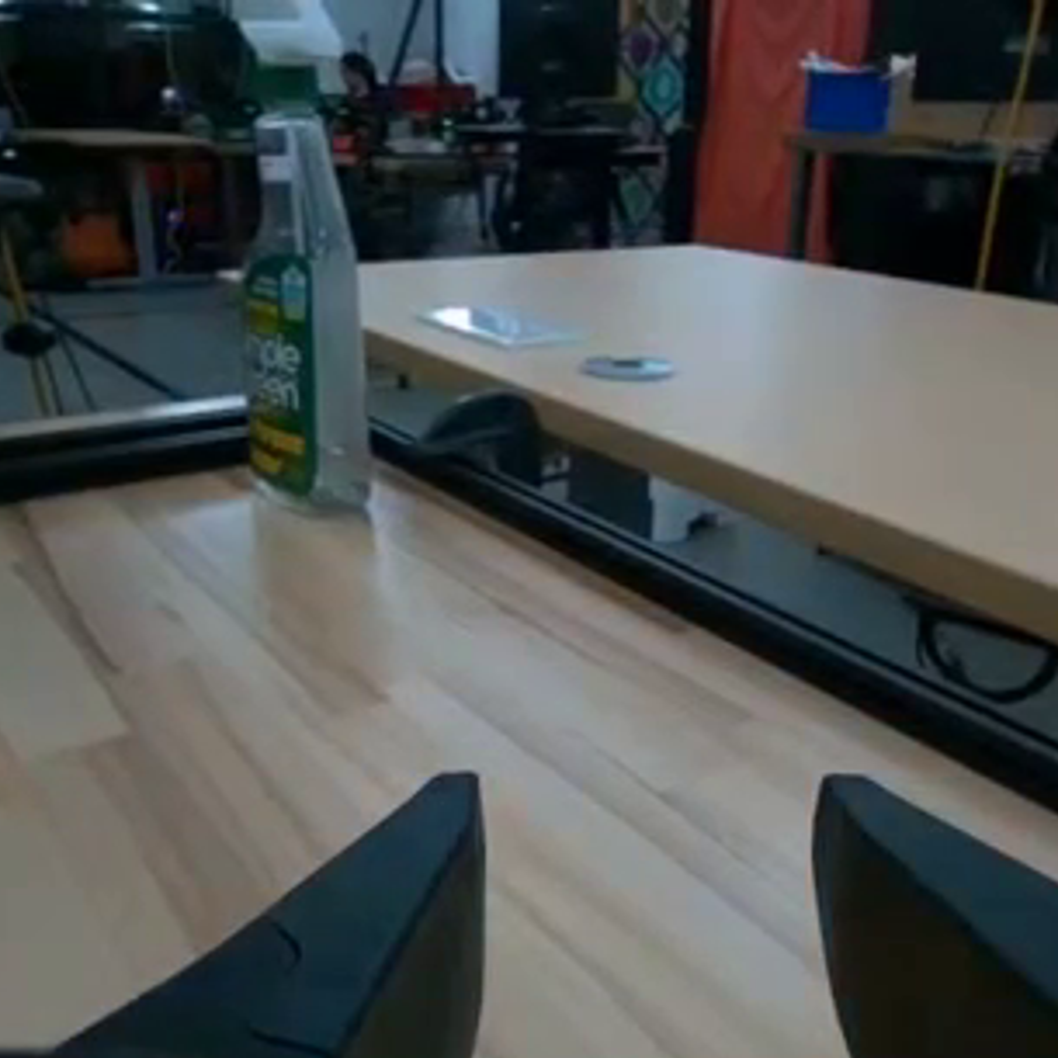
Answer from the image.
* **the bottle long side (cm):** 21
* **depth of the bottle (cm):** 60
